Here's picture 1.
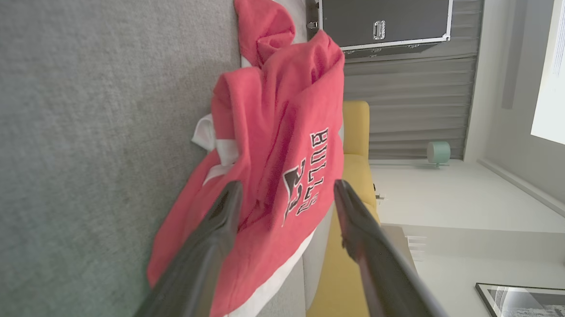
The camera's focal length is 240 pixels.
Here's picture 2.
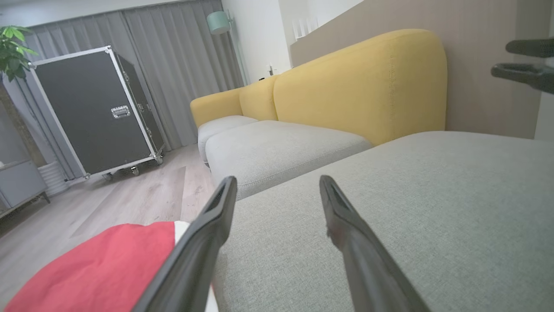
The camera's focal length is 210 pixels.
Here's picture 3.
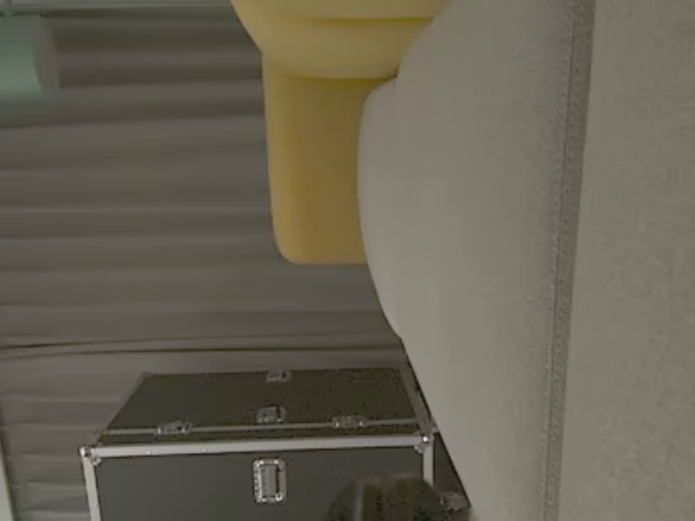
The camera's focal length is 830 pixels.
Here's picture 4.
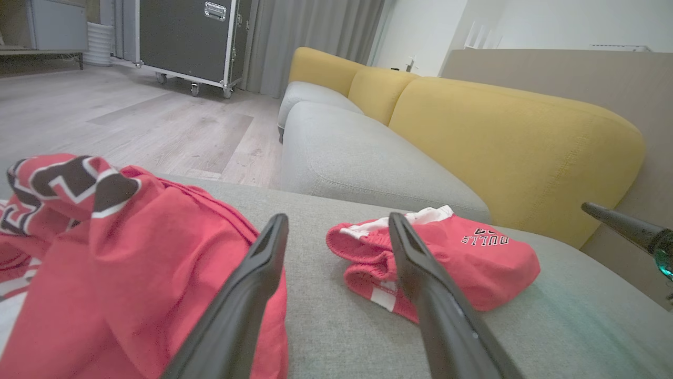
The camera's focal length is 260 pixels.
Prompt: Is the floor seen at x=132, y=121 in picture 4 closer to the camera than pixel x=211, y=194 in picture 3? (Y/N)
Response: Y

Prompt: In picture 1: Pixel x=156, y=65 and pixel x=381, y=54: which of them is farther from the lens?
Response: pixel x=381, y=54

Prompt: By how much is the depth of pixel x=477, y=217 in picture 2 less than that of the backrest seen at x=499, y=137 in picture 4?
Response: 56cm

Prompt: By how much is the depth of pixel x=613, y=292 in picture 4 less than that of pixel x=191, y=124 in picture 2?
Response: 300cm

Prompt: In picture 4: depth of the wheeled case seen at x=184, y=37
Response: 199cm

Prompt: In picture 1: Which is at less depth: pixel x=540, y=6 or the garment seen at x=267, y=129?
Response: the garment seen at x=267, y=129

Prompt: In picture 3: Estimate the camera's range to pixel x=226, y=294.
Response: 376cm

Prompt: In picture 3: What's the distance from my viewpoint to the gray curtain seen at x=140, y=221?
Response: 373cm

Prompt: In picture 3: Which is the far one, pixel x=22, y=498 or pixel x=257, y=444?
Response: pixel x=22, y=498

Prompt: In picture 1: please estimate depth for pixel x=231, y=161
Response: 13cm

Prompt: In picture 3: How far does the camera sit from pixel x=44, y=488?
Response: 389cm

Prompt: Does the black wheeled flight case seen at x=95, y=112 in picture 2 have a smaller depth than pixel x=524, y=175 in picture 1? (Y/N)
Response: Y

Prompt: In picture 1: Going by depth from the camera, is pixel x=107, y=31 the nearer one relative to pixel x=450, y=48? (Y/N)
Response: Y

